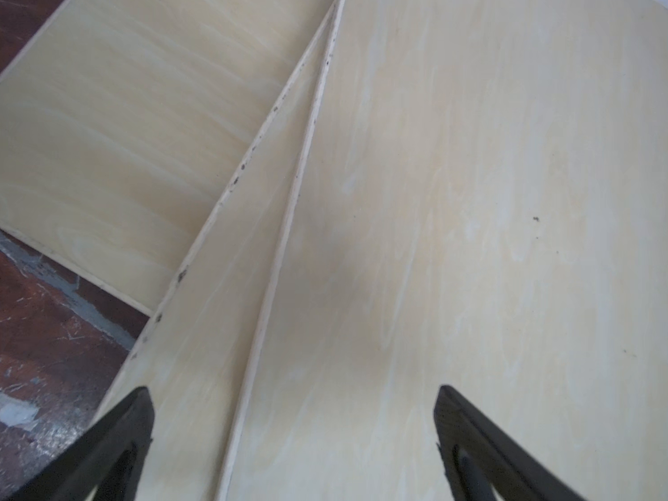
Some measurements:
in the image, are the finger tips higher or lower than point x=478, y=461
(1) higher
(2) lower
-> 1
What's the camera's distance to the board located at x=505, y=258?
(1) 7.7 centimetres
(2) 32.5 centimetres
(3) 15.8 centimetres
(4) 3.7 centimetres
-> 3
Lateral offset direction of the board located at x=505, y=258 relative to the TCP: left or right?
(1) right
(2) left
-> 1
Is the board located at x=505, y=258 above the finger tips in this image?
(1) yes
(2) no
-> 1
